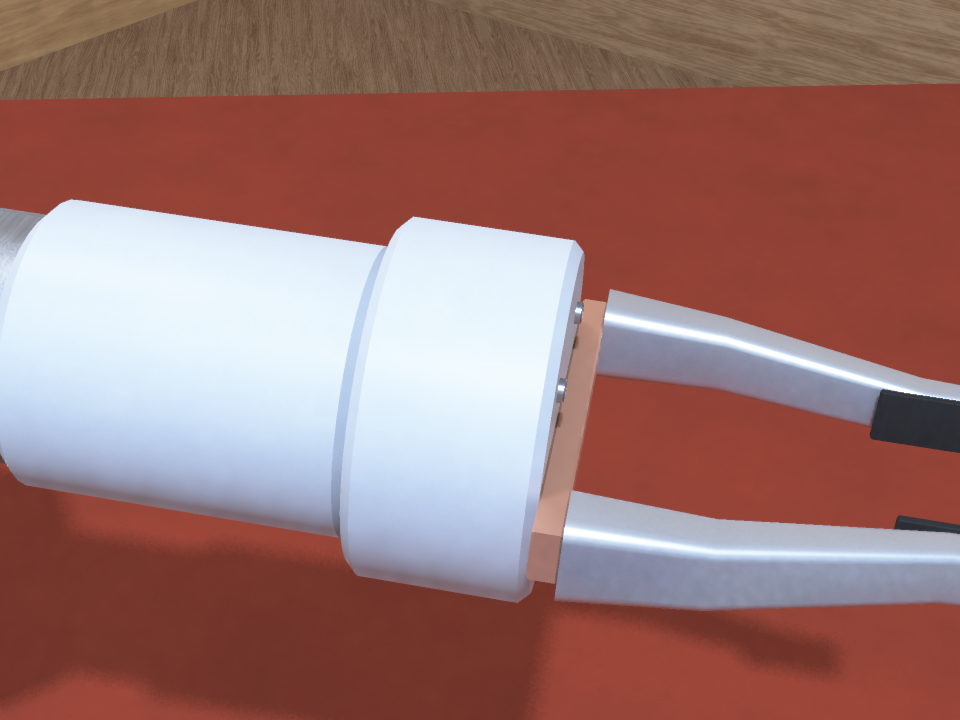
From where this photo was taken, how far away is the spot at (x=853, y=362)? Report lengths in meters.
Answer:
about 0.358 m
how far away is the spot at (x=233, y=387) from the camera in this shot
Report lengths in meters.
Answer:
about 0.311 m
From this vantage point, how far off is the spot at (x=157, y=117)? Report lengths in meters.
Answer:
about 0.955 m
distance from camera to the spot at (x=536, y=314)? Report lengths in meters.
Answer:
about 0.305 m
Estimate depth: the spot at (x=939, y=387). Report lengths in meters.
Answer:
about 0.352 m
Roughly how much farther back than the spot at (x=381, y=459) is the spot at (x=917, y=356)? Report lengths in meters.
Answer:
about 0.438 m
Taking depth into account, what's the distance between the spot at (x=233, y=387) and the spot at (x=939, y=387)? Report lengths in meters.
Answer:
about 0.157 m
